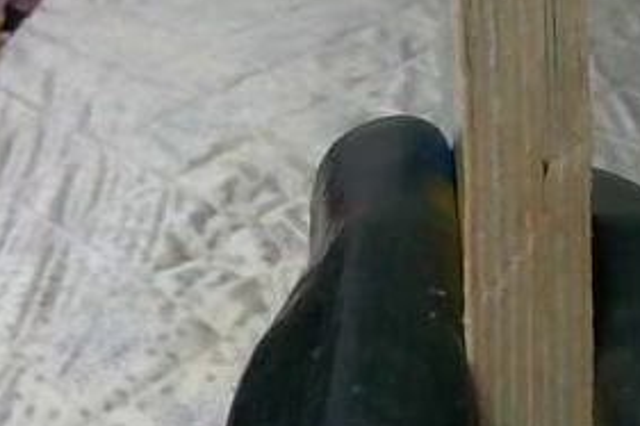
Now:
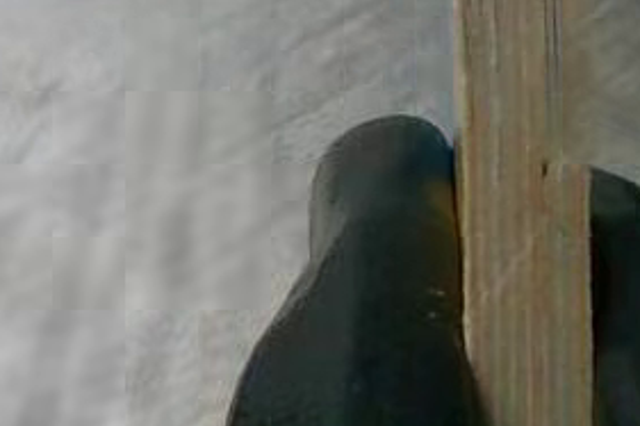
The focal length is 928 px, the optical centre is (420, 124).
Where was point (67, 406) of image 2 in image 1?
hidden
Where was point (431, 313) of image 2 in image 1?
on the gripper
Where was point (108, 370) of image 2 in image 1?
hidden
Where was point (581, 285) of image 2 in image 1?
on the gripper
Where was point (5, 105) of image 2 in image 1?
[376, 57]
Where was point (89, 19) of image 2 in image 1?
out of view
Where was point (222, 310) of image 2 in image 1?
out of view
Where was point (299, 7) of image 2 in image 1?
out of view
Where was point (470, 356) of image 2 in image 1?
on the gripper
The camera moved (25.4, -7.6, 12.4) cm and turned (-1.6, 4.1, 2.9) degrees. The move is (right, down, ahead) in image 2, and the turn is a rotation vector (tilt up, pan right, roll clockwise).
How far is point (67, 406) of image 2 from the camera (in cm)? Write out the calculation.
In image 1: hidden, so can't triangulate
Depth ≈ 54.0 cm
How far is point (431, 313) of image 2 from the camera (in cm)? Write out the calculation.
In image 1: it moves with the camera, so can't triangulate
Depth ≈ 6.5 cm
